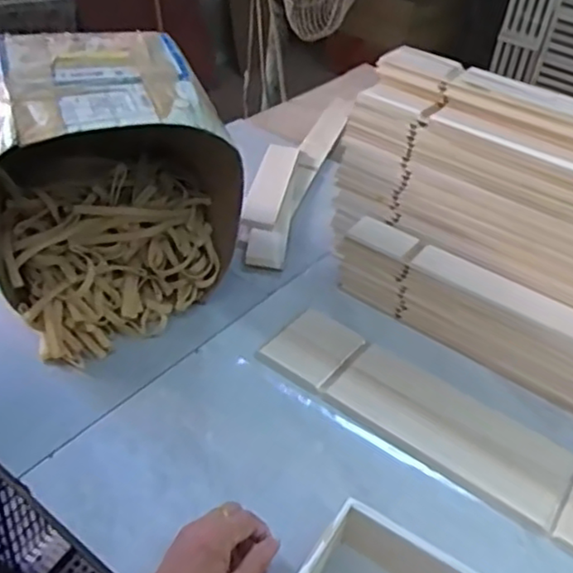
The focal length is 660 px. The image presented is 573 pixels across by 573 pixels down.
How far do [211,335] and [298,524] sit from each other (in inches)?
11.07

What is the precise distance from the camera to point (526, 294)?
2.795ft

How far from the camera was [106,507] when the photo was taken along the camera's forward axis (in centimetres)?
64.7

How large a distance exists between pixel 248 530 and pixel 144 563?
0.366 feet

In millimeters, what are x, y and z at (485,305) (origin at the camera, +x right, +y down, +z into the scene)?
(262, 25, 873)

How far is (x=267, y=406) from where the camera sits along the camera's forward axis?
2.442 feet

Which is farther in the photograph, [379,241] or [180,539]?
[379,241]

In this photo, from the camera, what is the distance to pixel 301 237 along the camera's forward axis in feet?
3.39

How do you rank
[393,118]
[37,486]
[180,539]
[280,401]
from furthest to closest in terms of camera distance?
[393,118] → [280,401] → [37,486] → [180,539]

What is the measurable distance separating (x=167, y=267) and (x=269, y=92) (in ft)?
3.23

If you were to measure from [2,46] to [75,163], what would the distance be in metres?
0.17

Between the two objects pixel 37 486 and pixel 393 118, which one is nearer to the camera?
pixel 37 486

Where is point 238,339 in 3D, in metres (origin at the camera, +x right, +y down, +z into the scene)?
(-0.061, 0.066, 0.840)

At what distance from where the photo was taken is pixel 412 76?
34.67 inches

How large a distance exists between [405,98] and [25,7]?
151.6 cm

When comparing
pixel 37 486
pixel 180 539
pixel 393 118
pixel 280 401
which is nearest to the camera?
pixel 180 539

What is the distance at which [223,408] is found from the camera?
75.0 cm

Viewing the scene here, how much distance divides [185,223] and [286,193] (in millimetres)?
290

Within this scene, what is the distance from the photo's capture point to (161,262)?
0.87 meters

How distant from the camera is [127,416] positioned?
0.74 m

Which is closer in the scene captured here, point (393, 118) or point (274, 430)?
point (274, 430)

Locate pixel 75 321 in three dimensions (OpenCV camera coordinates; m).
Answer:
(-0.248, 0.041, 0.787)

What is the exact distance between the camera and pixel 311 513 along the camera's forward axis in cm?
64.6
